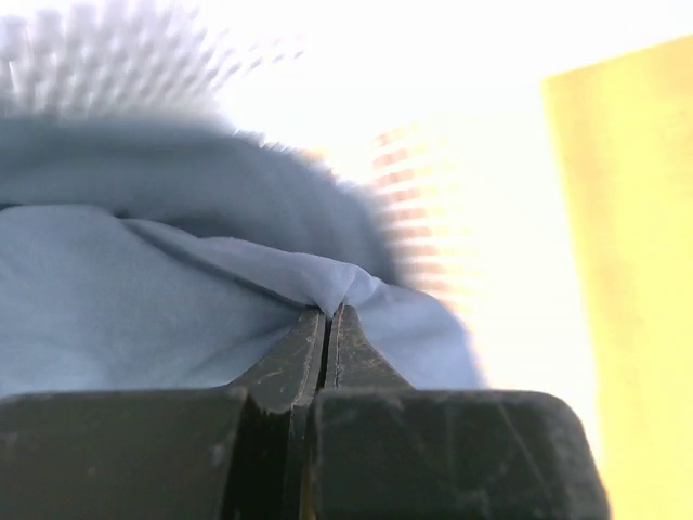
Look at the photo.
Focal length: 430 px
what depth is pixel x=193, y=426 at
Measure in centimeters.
3.2

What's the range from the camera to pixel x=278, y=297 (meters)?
0.154

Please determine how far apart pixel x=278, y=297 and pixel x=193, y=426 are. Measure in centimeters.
12.2

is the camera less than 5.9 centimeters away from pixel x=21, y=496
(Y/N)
Y.

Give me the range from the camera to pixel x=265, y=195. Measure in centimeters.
20.2

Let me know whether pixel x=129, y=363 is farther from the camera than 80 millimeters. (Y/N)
Y.

